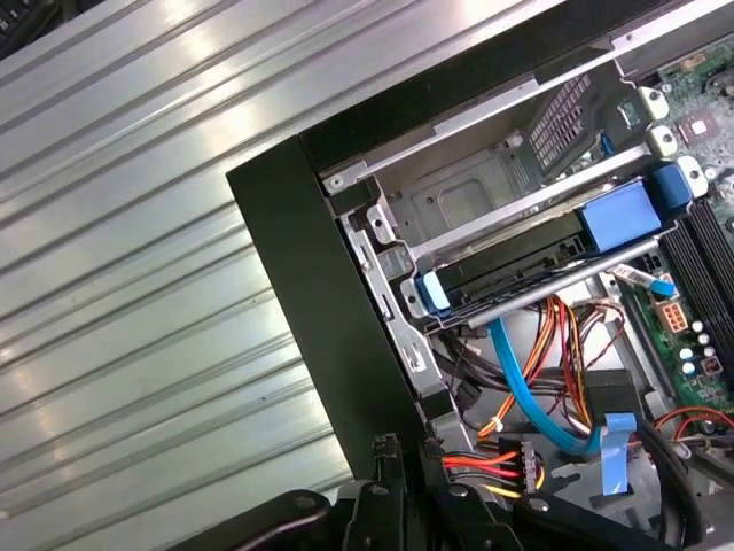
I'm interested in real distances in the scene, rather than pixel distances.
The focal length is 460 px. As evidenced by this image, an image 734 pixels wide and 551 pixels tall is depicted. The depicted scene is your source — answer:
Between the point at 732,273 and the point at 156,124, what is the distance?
45.2cm

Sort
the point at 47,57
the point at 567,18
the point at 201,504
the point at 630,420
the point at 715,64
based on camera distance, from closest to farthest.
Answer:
the point at 630,420 → the point at 567,18 → the point at 715,64 → the point at 201,504 → the point at 47,57

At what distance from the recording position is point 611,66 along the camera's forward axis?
0.619 ft

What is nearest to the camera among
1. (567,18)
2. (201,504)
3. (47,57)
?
(567,18)

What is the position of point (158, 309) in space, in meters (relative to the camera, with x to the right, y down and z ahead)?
(-0.176, 0.024, 0.382)

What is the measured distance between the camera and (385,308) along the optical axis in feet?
0.609

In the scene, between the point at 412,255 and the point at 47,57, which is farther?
the point at 47,57

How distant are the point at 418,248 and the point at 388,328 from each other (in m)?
0.039

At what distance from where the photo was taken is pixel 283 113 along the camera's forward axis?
1.212 feet

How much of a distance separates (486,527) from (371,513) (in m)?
0.025

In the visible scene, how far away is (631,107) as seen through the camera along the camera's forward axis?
19.3cm

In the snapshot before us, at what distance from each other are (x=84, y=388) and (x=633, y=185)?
1.407 ft

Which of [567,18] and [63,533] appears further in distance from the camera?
[63,533]

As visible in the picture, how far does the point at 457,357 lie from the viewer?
279mm

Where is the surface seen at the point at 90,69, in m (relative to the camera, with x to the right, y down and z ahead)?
(-0.242, -0.185, 0.392)

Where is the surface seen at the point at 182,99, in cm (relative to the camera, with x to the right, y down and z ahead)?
(-15.6, -15.4, 38.1)

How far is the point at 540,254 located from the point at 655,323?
17.8 cm

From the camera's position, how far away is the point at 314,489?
0.360 meters

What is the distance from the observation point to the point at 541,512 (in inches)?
4.06

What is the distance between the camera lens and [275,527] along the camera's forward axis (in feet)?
0.317

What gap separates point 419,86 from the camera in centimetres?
18.0

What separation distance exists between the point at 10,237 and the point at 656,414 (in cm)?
54.3

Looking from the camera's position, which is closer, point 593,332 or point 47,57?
point 593,332
